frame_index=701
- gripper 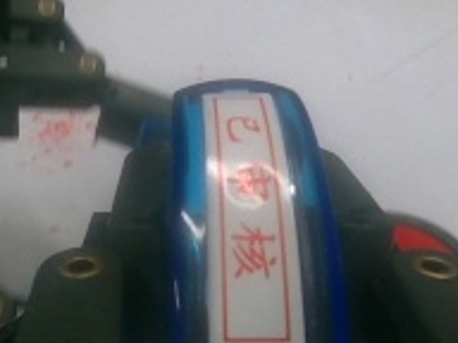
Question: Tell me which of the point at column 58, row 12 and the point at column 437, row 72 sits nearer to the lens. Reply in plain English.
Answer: It looks like the point at column 58, row 12 is nearer.

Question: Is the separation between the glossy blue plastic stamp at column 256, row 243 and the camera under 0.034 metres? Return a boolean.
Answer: False

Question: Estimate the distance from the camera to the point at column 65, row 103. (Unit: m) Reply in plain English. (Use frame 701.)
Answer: Close to 0.151 metres.

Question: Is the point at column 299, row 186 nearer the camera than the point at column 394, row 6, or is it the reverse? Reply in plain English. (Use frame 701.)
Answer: The point at column 299, row 186 is in front.

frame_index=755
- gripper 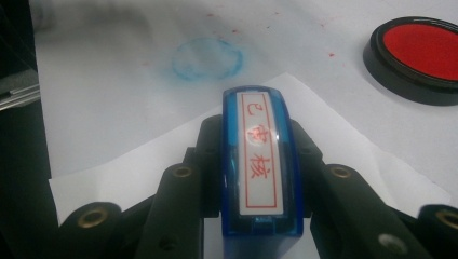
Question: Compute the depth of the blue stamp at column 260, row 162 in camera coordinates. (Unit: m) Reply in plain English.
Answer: Roughly 0.078 metres.

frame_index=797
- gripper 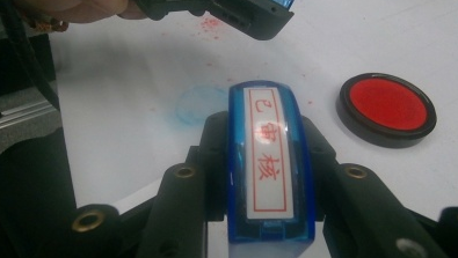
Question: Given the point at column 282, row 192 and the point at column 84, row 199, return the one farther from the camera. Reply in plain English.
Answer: The point at column 84, row 199 lies farther out.

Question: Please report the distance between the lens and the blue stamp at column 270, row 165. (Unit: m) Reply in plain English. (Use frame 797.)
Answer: Looks like 0.076 metres.

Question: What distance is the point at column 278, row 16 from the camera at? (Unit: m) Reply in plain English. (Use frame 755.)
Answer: It's about 0.187 metres away.

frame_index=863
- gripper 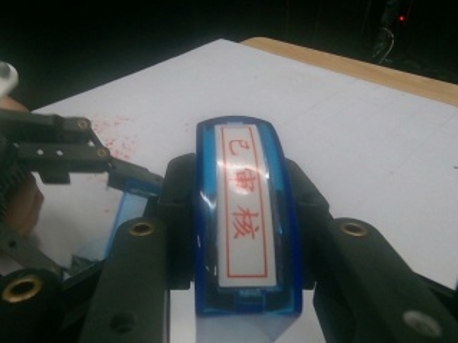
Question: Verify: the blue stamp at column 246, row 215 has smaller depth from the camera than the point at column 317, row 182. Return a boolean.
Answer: True

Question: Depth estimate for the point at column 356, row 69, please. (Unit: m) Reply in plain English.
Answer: Around 0.493 metres.

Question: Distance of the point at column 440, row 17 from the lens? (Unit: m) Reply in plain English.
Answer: About 1.534 metres.

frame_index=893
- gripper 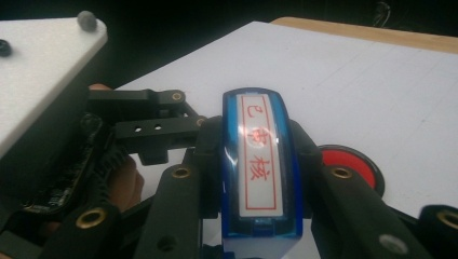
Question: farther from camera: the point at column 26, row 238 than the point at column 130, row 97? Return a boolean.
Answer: False

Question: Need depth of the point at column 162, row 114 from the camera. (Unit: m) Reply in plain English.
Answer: Its depth is about 0.139 metres.

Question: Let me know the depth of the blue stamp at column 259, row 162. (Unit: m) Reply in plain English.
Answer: 0.077 metres, roughly.

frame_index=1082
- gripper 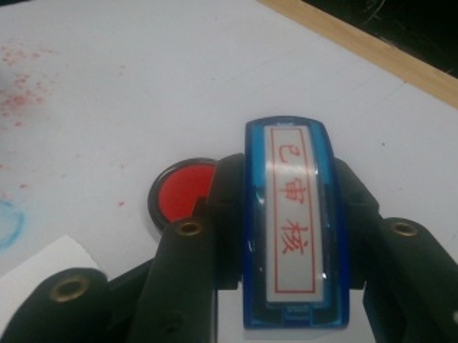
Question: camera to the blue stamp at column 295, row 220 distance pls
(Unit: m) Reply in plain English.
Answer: 0.076 metres from the camera.

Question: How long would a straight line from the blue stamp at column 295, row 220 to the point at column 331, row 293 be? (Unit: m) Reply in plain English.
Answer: 0.019 metres

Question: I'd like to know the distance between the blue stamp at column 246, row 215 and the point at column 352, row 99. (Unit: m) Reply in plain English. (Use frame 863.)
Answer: My estimate is 0.360 metres.

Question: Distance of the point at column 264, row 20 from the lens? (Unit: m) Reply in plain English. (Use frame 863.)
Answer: 1.369 metres.

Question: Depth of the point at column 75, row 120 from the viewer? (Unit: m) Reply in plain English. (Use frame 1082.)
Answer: It's roughly 0.275 metres from the lens.

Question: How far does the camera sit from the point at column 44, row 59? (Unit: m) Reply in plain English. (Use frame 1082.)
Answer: It's roughly 0.328 metres from the lens.

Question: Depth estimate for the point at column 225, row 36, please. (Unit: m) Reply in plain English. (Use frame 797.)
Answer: Approximately 0.268 metres.

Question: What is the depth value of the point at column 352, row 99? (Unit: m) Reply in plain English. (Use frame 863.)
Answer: Its depth is about 0.391 metres.

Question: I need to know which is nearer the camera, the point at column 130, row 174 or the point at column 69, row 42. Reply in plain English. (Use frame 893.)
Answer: The point at column 69, row 42 is closer.

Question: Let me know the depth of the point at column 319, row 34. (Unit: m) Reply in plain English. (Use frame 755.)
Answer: The camera is 0.173 metres from the point at column 319, row 34.

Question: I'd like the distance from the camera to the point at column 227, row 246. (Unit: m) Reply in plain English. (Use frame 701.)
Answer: Looks like 0.078 metres.

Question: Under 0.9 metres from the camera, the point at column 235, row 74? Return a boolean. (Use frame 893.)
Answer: True

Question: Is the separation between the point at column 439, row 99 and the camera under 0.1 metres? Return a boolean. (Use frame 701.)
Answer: False

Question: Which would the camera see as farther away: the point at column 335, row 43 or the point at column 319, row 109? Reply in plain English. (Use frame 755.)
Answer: The farther one is the point at column 335, row 43.

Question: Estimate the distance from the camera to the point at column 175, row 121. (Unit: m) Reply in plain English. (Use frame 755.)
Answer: 0.133 metres, roughly.

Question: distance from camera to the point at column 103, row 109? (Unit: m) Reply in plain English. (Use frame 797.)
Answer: Somewhere near 0.207 metres.

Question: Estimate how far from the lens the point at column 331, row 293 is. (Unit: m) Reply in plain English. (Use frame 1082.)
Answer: That's 0.071 metres.

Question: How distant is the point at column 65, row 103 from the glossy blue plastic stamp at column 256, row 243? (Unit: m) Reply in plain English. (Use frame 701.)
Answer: They're about 0.094 metres apart.

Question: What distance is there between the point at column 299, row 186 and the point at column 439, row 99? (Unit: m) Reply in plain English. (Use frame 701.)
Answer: They're about 0.251 metres apart.

